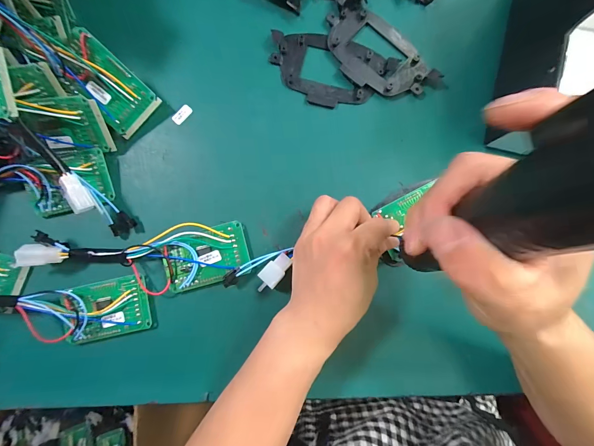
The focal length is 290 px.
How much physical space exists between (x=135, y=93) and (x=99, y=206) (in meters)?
0.105

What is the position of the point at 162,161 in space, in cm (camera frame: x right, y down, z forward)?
(-12.8, -5.8, 27.3)

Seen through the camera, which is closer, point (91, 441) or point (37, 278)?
point (37, 278)

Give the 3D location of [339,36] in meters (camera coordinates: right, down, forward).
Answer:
(0.041, -0.181, 0.278)

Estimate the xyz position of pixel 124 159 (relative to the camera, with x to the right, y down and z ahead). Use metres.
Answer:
(-0.164, -0.060, 0.272)

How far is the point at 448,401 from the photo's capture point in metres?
0.336

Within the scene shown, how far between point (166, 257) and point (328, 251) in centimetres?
14.8

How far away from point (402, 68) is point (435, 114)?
5.7 cm

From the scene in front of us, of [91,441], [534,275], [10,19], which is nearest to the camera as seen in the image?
[534,275]

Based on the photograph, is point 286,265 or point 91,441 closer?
point 286,265

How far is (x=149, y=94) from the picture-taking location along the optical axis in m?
0.261

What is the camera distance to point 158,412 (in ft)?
1.176

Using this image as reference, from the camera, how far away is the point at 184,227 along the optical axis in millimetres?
256

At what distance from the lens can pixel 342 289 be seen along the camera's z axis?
0.200 meters

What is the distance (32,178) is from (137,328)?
0.159 m

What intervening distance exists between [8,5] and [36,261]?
195 millimetres

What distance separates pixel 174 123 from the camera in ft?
0.907

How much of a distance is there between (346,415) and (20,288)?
33.7cm

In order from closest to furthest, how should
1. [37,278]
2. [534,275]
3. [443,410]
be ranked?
[534,275]
[37,278]
[443,410]

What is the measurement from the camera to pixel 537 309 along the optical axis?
4.61 inches

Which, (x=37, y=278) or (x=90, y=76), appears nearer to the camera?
(x=90, y=76)

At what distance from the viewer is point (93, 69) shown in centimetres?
24.0

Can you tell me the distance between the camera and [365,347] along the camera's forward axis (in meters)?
0.258
